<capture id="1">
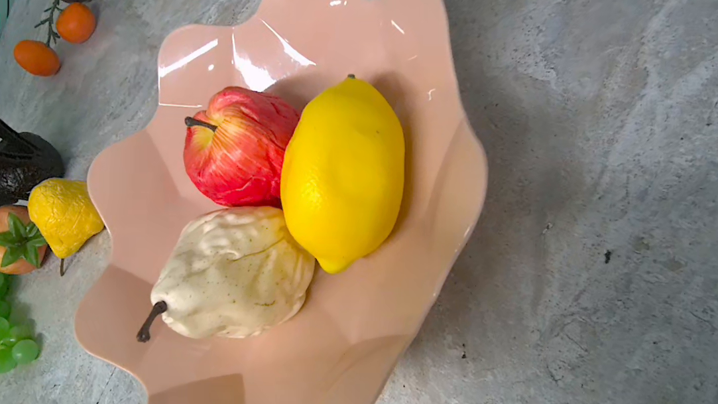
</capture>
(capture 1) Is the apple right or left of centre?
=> Left
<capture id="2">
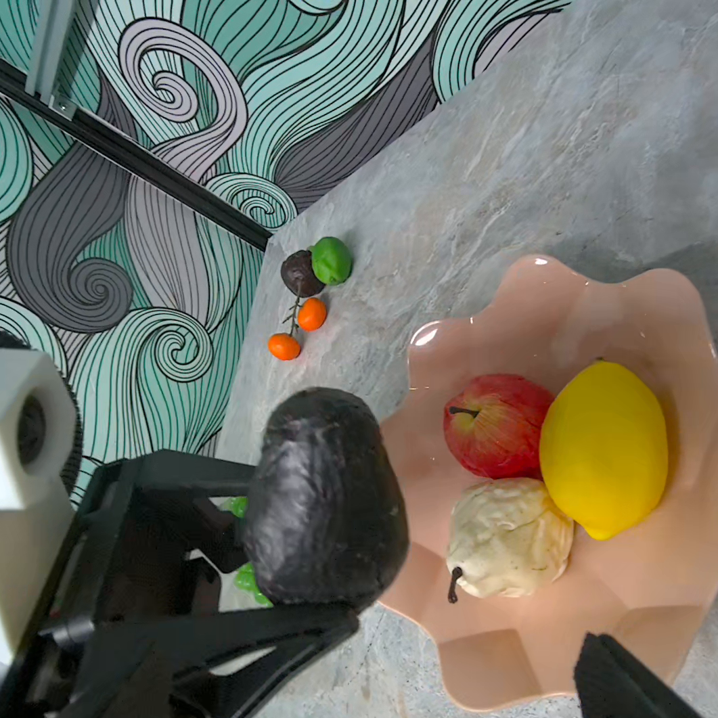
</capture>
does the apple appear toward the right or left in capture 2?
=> Right
